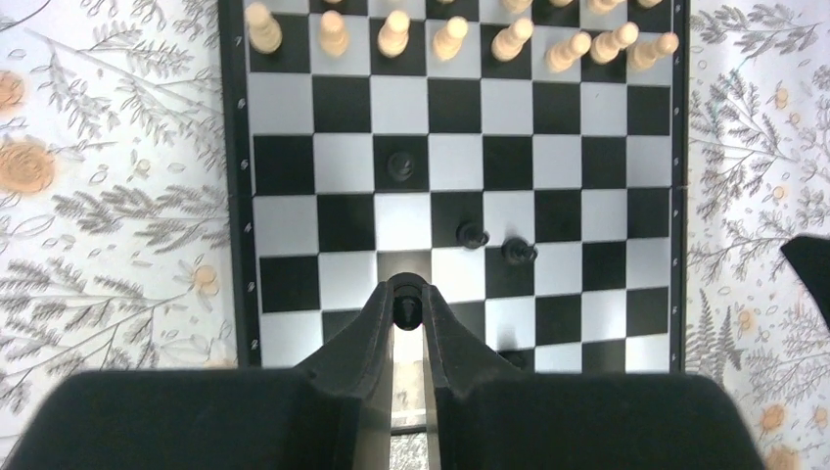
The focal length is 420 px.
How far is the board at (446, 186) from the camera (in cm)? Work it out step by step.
Real size ≈ 27.6 cm
Edge pixels: (230, 186), (684, 186)
Size in the image = 684 - 230 = 454 px
Depth = focal length · real size / size in the image = 420 · 27.6 / 454 = 25.5 cm
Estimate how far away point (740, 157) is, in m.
0.297
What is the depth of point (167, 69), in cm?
22.6
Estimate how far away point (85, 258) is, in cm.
22.4
